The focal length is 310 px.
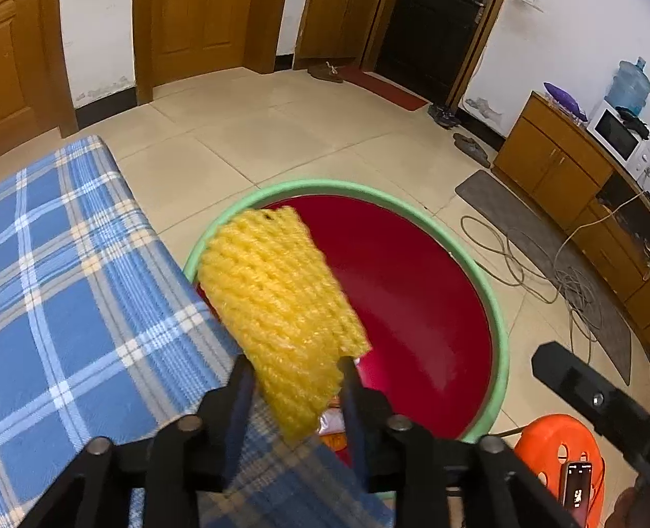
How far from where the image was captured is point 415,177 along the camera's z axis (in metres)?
1.345

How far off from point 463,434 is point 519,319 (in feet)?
3.386

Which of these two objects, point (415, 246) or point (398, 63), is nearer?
point (415, 246)

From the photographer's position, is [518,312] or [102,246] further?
[518,312]

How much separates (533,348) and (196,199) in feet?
4.228

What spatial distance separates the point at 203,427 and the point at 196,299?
0.099 m

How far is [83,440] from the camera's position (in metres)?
0.096

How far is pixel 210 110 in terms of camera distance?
1.364m

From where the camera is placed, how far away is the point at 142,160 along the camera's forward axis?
1.045 meters

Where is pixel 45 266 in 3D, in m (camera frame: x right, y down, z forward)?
(-0.180, -0.002, 0.142)

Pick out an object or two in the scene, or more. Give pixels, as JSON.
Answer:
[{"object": "yellow foam fruit net", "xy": [283, 315]}]

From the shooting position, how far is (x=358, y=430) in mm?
82

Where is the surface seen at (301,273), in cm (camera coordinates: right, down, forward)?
(-1.0, 0.4, 13.1)

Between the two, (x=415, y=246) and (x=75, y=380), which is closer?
(x=75, y=380)

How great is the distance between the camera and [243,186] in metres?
1.056

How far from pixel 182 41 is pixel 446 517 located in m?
2.117

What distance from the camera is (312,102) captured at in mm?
1627

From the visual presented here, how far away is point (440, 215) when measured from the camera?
3.978 ft
